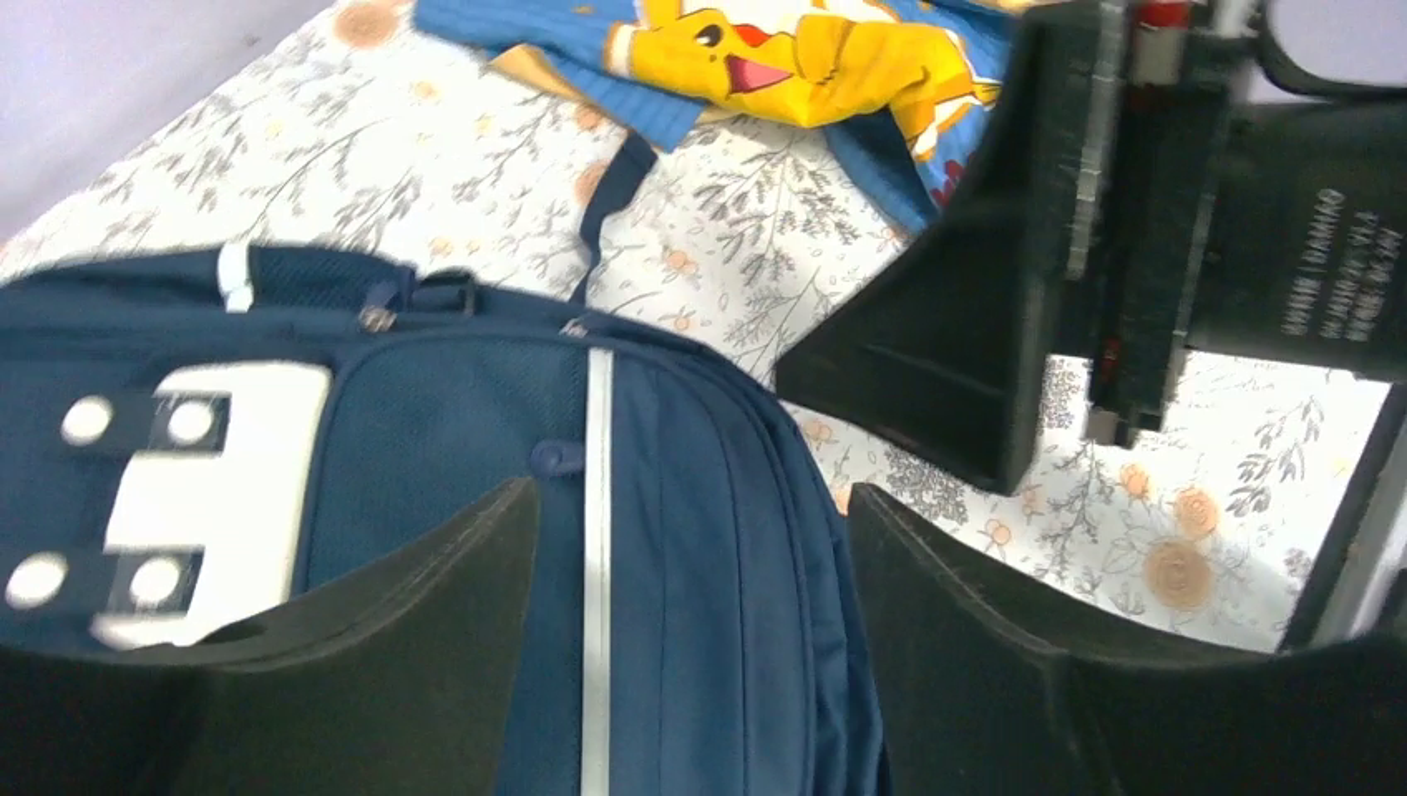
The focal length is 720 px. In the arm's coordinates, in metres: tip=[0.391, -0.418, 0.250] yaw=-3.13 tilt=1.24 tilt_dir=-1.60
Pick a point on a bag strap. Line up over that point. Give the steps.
Bag strap: pixel (632, 161)
Spot straight below the gripper: (668, 575)
Gap right in the image ≈ -0.023 m
Gap up in the image ≈ 0.268 m
Image right, in the arm's axes = (cos(yaw), sin(yaw)) = (cos(-3.13), sin(-3.13)) = (-1.000, -0.012)
Image up, in the arm's axes = (-sin(yaw), cos(yaw)) = (0.012, -1.000)
Move = gap right · image right + gap up · image up = -0.023 · (-1.000, -0.012) + 0.268 · (0.012, -1.000) = (0.026, -0.268) m
Target = tip + move = (0.391, -0.418) + (0.026, -0.268) = (0.417, -0.686) m
Length of the move = √(0.026² + (-0.268)²) = 0.269 m
Already lined up (within 0.02 m)? 0.269 ≥ 0.02, so no
